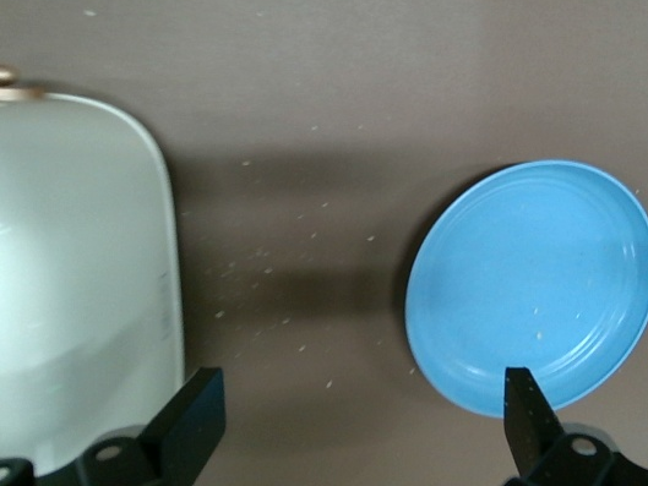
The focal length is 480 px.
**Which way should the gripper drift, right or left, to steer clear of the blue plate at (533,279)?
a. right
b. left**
b.

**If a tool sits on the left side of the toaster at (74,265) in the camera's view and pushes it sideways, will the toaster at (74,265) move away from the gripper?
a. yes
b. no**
b.

